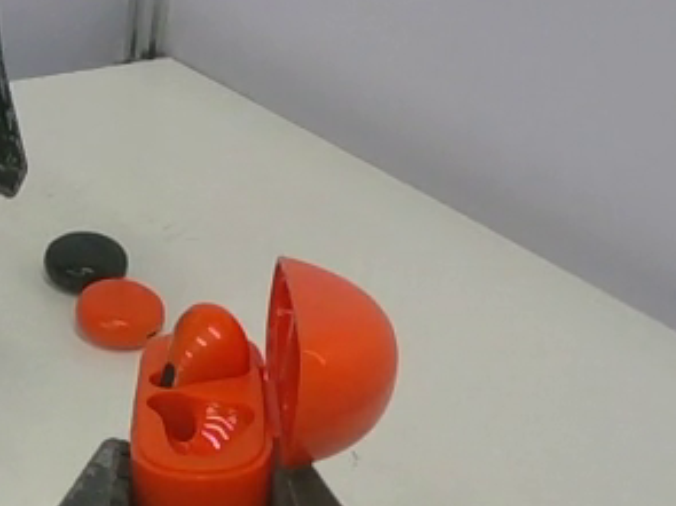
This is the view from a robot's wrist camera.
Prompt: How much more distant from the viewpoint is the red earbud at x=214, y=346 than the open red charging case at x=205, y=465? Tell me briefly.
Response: About 22 mm.

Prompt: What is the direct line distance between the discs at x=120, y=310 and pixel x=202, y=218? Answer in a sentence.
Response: It's about 159 mm.

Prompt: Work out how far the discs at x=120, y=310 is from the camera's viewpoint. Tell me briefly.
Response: Looks like 472 mm.

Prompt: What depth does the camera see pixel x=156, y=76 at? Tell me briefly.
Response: Close to 844 mm.

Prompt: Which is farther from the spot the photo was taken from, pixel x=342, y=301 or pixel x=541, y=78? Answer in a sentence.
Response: That would be pixel x=541, y=78.

